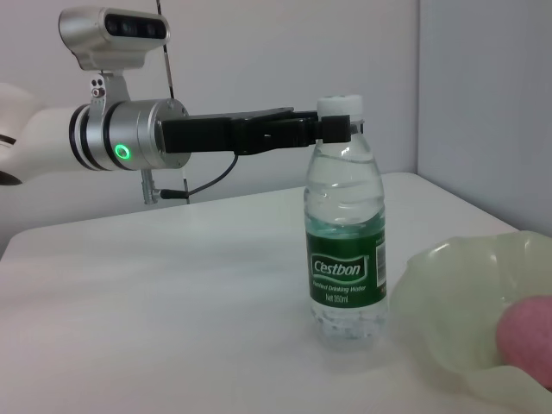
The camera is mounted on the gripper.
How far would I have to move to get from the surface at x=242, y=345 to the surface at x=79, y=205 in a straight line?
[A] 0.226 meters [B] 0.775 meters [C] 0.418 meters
C
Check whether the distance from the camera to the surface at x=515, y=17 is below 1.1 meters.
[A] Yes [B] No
A
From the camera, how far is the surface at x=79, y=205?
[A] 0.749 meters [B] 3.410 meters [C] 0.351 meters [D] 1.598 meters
A
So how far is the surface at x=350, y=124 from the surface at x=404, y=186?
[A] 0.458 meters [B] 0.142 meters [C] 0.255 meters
A
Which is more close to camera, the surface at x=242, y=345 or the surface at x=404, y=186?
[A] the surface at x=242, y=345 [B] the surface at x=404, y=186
A
